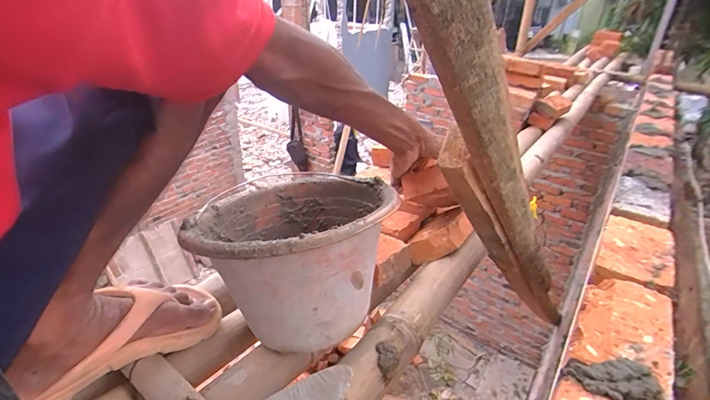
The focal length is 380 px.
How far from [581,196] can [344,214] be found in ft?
6.357

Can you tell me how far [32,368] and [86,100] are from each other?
25.4cm

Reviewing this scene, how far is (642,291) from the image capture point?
42.2 centimetres

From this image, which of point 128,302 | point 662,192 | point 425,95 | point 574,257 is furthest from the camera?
point 425,95

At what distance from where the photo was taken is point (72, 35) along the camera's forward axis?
0.201 meters

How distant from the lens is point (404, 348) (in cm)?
47.9

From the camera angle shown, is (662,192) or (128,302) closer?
(128,302)

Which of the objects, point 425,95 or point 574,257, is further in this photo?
point 425,95

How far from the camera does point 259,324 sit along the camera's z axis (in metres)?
0.446

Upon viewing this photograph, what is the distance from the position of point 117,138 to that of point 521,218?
47.3 centimetres

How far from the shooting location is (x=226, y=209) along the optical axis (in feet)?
1.713

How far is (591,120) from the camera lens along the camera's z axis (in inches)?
79.18

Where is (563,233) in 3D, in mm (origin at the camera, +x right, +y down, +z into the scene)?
(1207, 191, 2209)

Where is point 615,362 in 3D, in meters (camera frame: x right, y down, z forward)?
(0.224, 0.140, 0.328)

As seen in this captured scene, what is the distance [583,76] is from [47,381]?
2.407m

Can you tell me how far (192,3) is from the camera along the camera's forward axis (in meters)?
0.269

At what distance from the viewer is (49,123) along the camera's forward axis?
1.050ft

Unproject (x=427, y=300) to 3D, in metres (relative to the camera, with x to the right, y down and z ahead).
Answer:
(0.103, 0.143, 0.544)

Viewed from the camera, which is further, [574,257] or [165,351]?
[574,257]

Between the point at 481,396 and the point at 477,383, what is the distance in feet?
0.396

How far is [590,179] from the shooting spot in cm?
197.1

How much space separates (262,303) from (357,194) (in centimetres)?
20.0

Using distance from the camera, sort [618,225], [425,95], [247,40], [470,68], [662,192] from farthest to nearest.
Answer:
[425,95]
[662,192]
[618,225]
[247,40]
[470,68]
